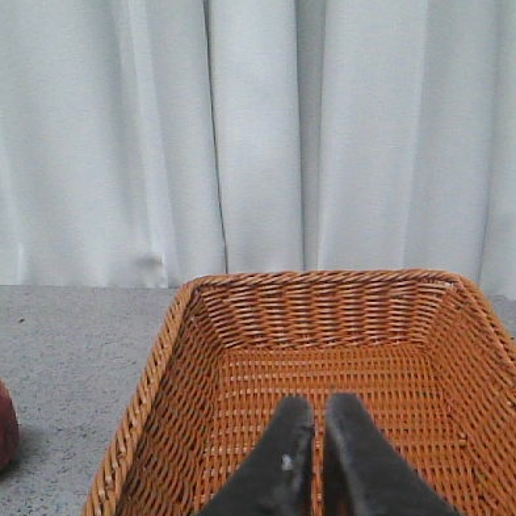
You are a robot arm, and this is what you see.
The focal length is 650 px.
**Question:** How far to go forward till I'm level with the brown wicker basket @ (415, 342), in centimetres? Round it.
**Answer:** About 39 centimetres

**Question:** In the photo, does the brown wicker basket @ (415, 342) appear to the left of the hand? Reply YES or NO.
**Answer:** NO

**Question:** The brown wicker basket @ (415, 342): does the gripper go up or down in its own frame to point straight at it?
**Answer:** Down

